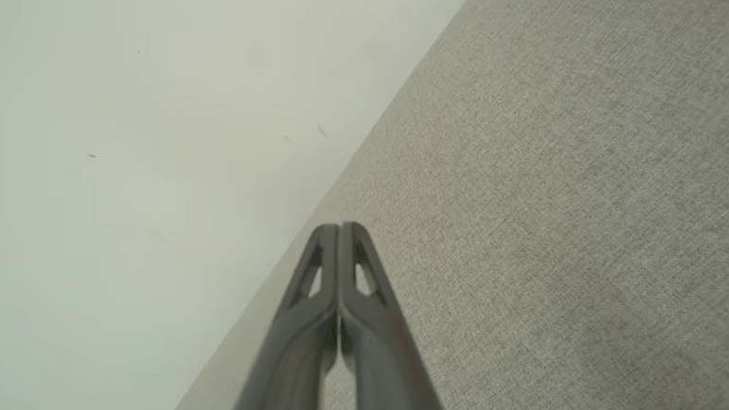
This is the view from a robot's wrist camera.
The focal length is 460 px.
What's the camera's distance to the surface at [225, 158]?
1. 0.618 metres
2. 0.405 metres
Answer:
1
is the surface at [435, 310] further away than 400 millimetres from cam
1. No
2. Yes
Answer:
1
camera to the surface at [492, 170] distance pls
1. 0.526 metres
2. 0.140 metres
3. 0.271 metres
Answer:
3
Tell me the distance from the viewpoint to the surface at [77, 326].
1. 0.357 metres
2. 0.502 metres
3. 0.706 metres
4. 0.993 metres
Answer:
3
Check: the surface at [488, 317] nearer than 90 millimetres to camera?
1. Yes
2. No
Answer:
2
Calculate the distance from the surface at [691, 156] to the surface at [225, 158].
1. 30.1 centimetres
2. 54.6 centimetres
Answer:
2
